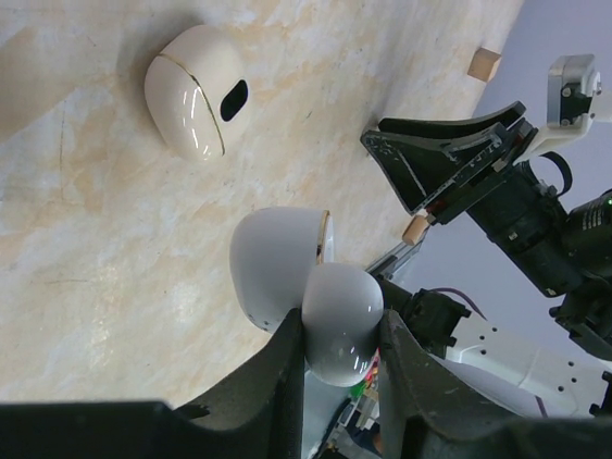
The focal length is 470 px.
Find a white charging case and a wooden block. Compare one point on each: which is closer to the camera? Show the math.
White charging case: pixel (197, 92), depth: about 17.5 cm
Wooden block: pixel (482, 70), depth: about 62.7 cm
Comparison: 17.5 < 62.7
Answer: white charging case
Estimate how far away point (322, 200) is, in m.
0.399
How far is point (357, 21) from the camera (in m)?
0.301
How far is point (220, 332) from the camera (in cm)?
35.1
